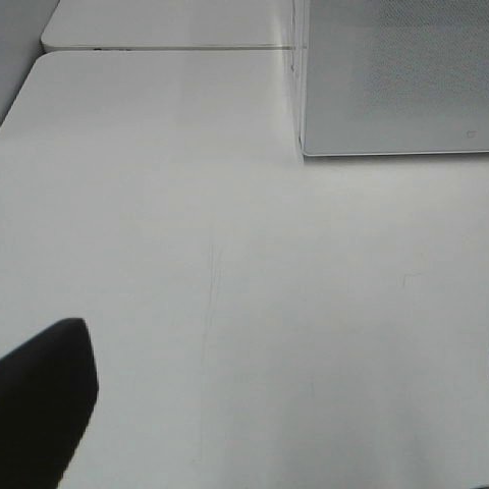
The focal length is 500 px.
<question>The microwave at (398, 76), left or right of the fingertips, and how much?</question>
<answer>Close to 10.2cm to the right.</answer>
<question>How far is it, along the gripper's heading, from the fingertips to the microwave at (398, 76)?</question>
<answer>39.0cm along the approach axis.</answer>
